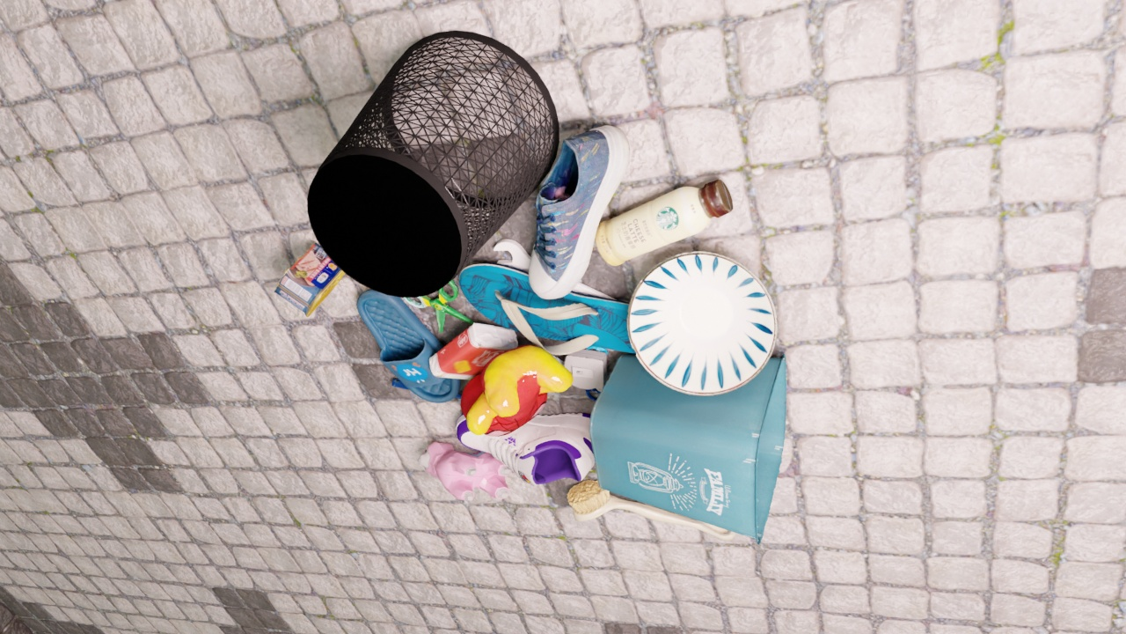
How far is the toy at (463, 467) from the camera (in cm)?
129.9
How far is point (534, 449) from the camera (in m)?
1.175
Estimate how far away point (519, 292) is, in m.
1.038
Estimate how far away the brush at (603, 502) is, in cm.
128.4
